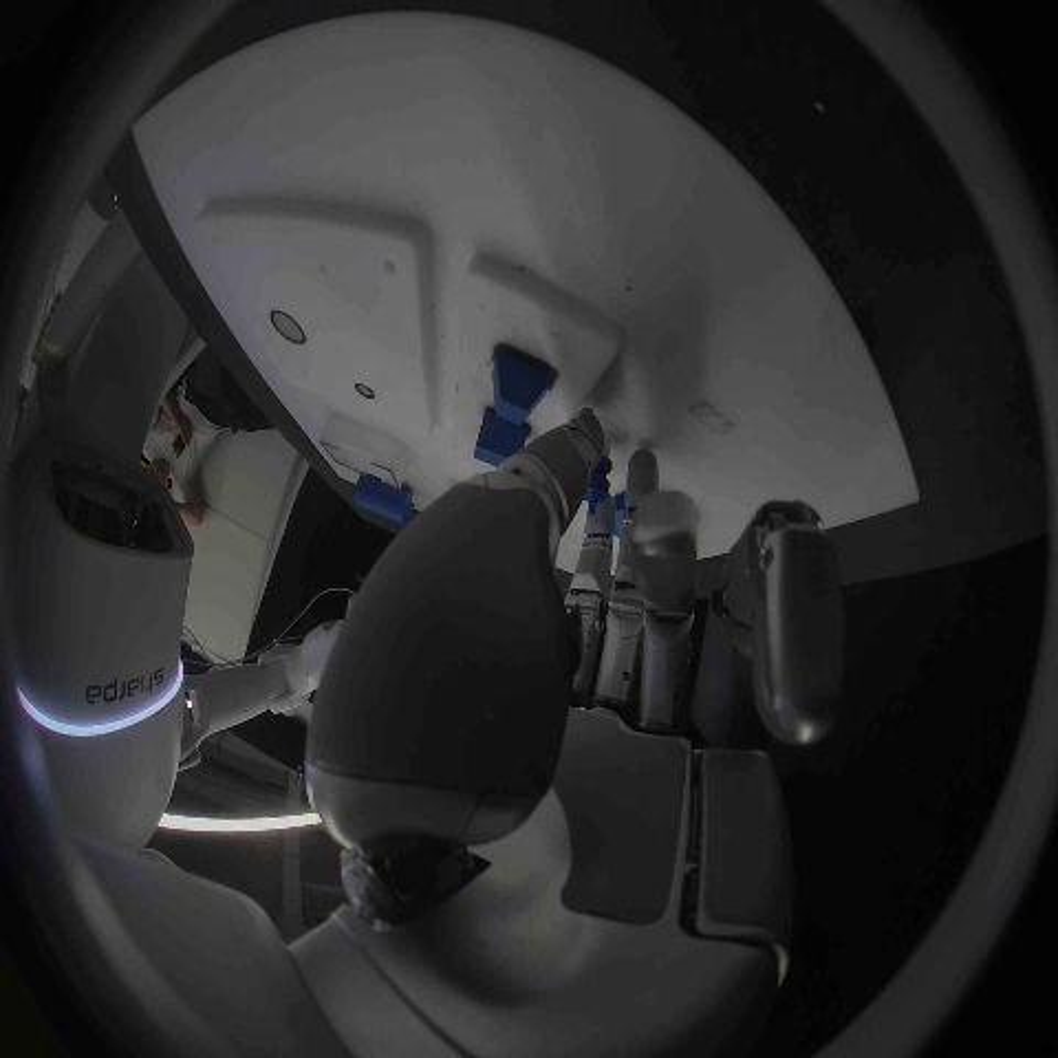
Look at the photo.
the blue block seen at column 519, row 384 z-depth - 0.099 metres
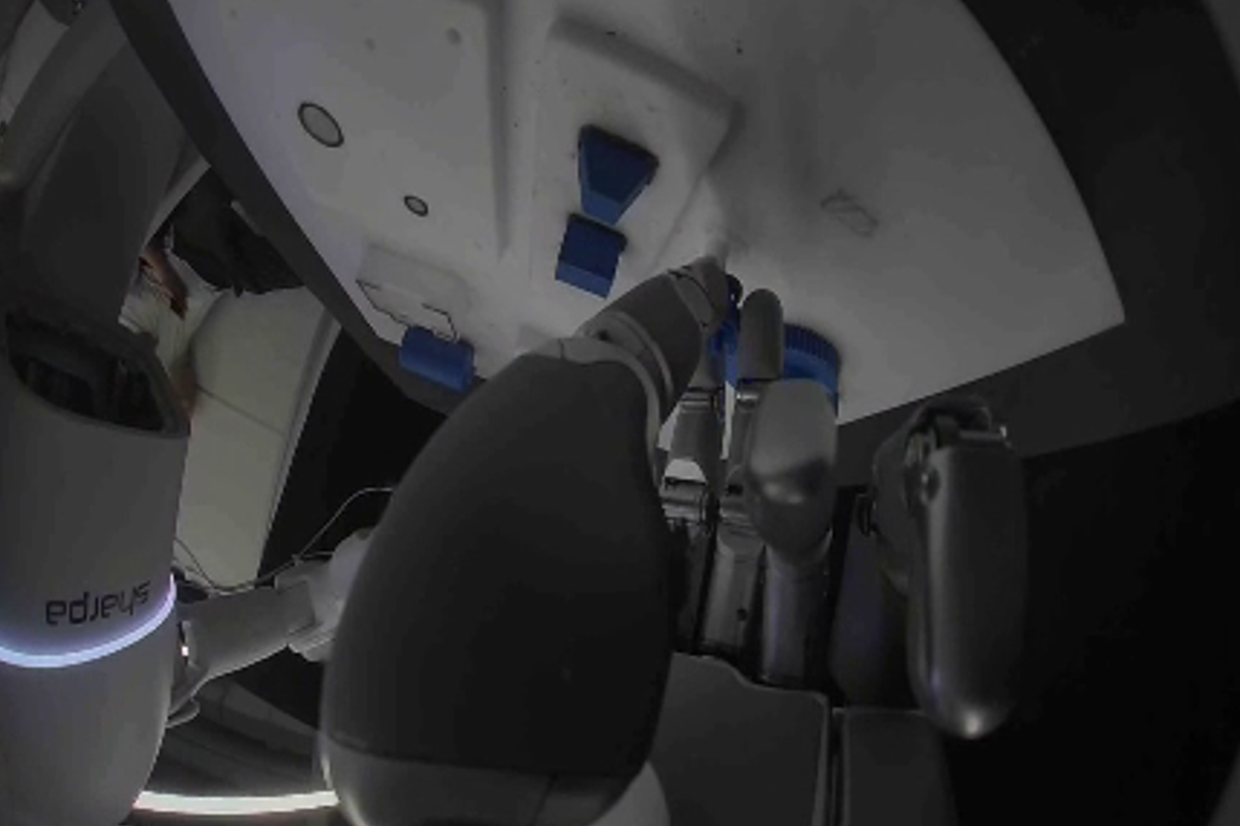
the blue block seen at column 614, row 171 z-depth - 0.104 metres
